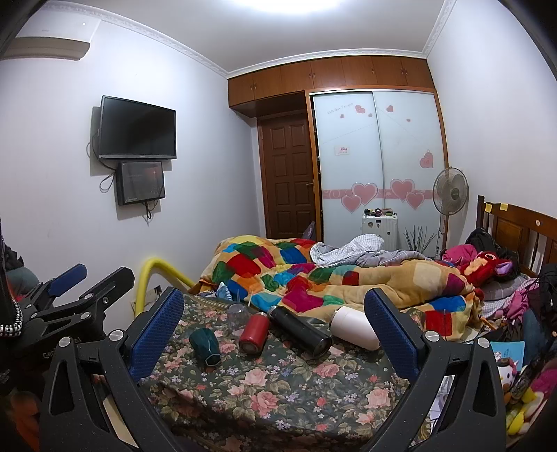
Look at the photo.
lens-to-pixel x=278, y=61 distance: 2.06 meters.
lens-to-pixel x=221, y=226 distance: 2.43 meters.
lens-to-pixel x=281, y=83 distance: 2.17 meters.
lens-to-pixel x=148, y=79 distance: 1.24 meters.
